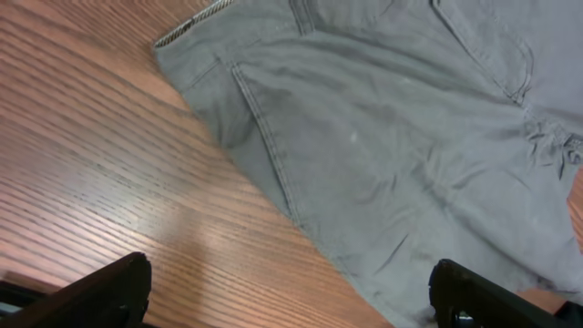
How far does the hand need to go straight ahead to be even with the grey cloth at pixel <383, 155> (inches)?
Projected onto the approach axis, the distance from the fingertips to the grey cloth at pixel <383, 155> comes to 7.7 in.
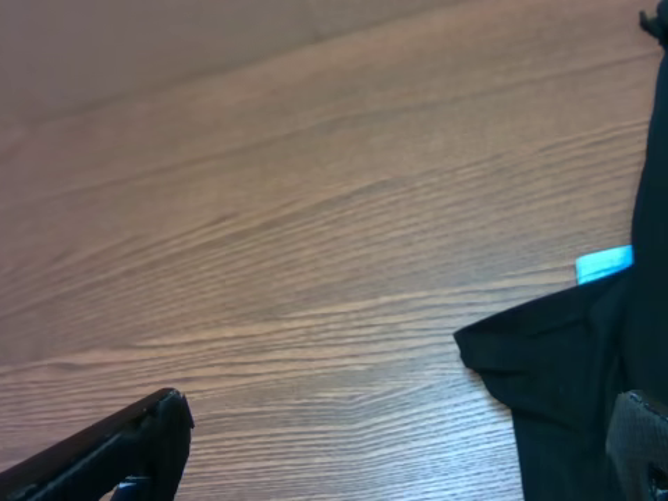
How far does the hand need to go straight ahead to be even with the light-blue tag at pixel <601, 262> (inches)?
Projected onto the approach axis, the distance from the fingertips to the light-blue tag at pixel <601, 262> comes to 8.6 in.
